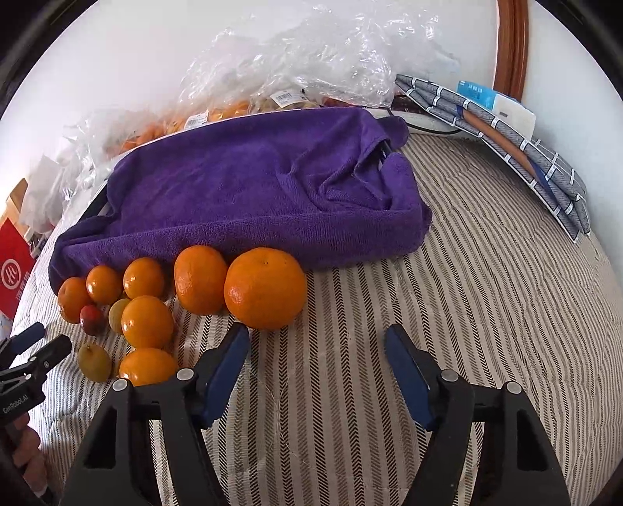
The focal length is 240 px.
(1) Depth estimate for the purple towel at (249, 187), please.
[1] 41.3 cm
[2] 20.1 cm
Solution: [2] 20.1 cm
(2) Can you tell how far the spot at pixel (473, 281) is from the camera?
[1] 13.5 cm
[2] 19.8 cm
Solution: [1] 13.5 cm
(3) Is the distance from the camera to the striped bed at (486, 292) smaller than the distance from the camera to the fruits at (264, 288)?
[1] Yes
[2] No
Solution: [2] No
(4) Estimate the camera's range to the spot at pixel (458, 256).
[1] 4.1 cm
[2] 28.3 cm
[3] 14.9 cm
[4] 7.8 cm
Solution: [3] 14.9 cm
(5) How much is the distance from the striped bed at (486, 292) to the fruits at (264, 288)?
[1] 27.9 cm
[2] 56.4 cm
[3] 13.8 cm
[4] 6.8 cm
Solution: [3] 13.8 cm
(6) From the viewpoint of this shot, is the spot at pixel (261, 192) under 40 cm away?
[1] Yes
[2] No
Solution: [1] Yes
